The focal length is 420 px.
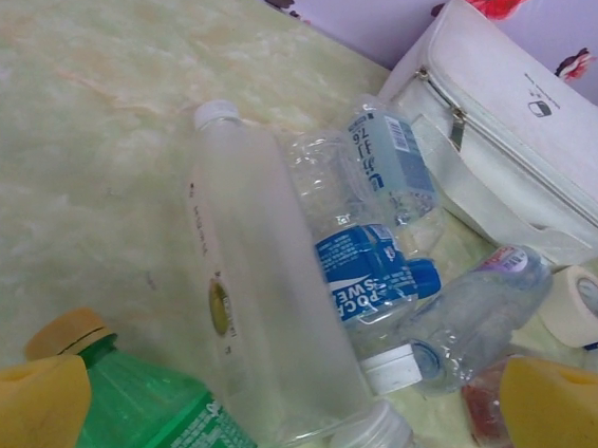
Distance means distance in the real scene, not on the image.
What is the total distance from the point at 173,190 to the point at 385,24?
0.362 meters

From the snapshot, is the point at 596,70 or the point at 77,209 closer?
the point at 77,209

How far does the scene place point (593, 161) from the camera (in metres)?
0.390

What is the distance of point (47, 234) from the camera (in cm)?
21.6

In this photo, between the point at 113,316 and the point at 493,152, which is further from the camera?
the point at 493,152

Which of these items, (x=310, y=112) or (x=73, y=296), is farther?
(x=310, y=112)

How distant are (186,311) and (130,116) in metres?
0.142

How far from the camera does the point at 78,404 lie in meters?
0.089

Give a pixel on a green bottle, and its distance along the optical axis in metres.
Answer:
(151, 424), 0.147 metres

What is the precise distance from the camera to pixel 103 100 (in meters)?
0.276

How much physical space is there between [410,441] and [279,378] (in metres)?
0.077

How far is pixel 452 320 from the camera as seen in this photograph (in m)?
0.254

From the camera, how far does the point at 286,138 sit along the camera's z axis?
34.5 cm

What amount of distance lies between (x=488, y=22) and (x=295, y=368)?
44.2 cm

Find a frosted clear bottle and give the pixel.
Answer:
(257, 308)

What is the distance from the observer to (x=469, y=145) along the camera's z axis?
34.1 centimetres

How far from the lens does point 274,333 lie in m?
0.193

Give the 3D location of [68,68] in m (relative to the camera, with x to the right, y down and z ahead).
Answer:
(-0.158, -0.106, 0.276)

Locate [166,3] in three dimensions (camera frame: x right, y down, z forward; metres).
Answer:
(-0.118, -0.196, 0.362)
